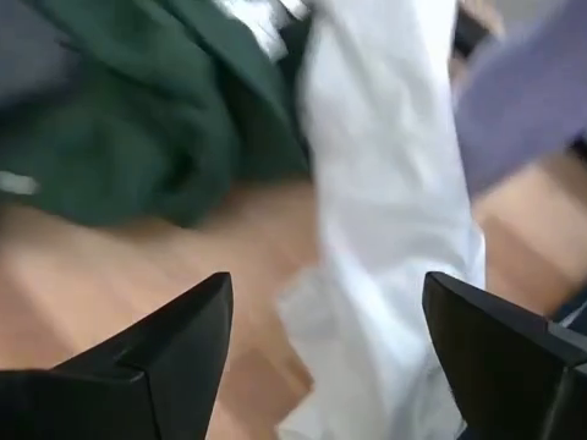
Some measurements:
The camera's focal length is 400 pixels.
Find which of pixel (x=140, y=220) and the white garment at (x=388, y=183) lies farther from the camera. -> Pixel (x=140, y=220) is more distant.
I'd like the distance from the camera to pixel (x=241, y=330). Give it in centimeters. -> Looks like 24.3 cm.
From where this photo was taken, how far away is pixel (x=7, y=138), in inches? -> About 8.5 in from the camera.
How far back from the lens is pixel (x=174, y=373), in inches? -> It's about 2.6 in away.
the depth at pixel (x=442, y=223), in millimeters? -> Pixel (x=442, y=223) sits about 204 mm away.
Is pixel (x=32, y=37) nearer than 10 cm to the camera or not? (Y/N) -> N.
